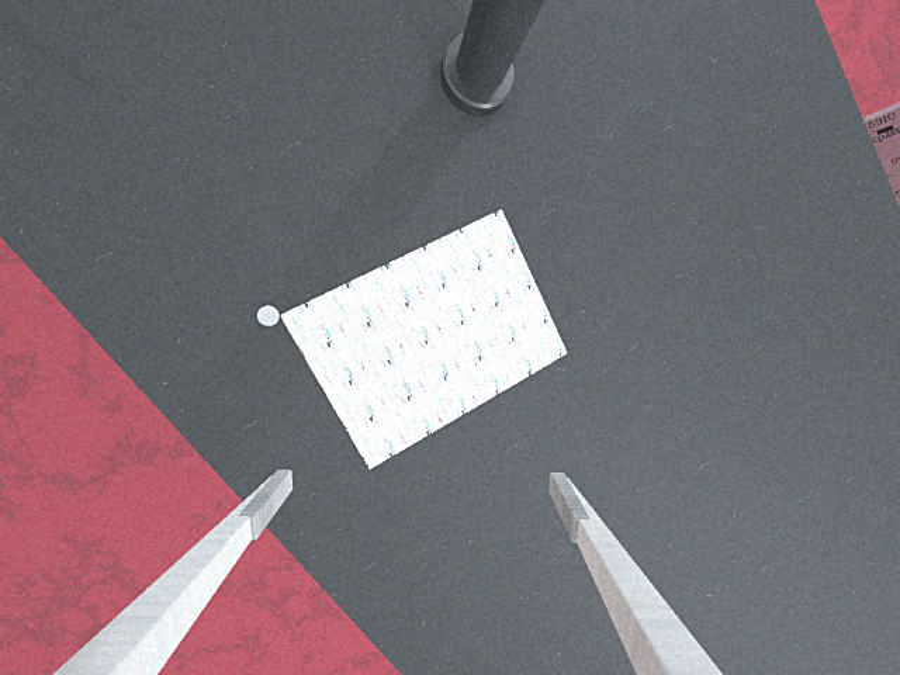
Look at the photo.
### Could you estimate how far the coin at pixel (267, 315) is from the camera in m? Format: JSON
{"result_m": 0.372}

### What 3D move, in the hand's own frame, puts the fingertips on point (440, 625) in m? Format: JSON Use signs: + is right and up and forward.
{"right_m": 0.001, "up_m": -0.365, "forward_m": 0.230}

### With depth held fixed, what translation aligns the gripper with the coin at pixel (267, 315) in m? Format: JSON Use signs: + is right and up.
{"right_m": -0.190, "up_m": 0.039}

### From the fingertips, how far forward (along the gripper axis) is point (146, 387) in m? Format: JSON
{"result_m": 0.213}

### Estimate the left/right move needed to align the gripper with point (446, 355). (in m) Format: JSON Use signs: + is right.
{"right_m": 0.009}

